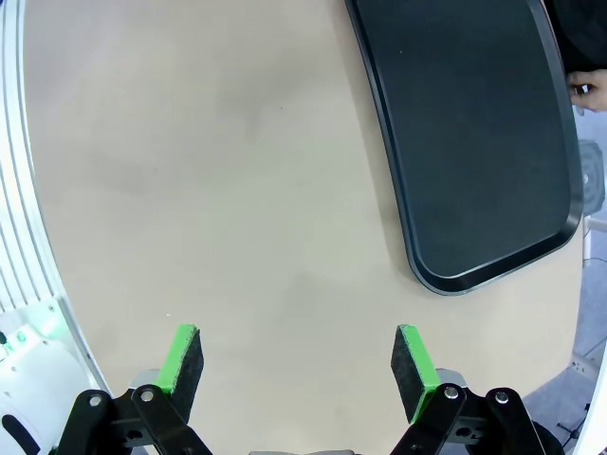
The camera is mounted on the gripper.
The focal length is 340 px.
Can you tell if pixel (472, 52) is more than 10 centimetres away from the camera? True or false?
true
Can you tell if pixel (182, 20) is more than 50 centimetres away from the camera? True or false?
false
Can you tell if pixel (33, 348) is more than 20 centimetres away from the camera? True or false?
true
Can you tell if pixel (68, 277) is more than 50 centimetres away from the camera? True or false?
false
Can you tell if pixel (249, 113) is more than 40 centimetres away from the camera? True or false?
false
